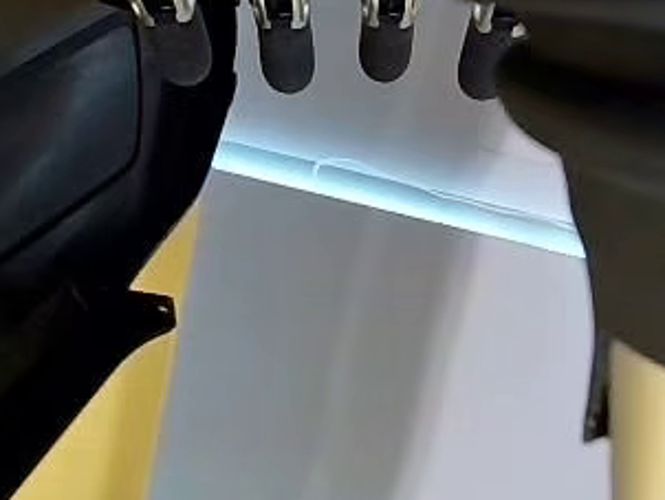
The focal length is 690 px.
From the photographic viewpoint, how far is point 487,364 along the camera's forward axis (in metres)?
0.66

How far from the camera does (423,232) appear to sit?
62.7 centimetres

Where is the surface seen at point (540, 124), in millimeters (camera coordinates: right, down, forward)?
(19, -12, 63)

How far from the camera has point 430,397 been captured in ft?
2.20

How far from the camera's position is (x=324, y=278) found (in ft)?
2.12

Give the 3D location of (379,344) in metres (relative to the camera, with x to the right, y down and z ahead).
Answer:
(0.045, 0.090, 0.661)

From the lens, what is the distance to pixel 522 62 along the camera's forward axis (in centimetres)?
6.5

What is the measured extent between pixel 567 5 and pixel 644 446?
4.3 centimetres

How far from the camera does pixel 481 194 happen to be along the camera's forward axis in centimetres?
60.9

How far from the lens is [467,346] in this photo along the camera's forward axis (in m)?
0.65

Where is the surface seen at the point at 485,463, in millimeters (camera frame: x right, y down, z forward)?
(149, 209, 686)

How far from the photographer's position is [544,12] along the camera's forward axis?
0.191ft

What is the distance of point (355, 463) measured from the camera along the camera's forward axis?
698 mm
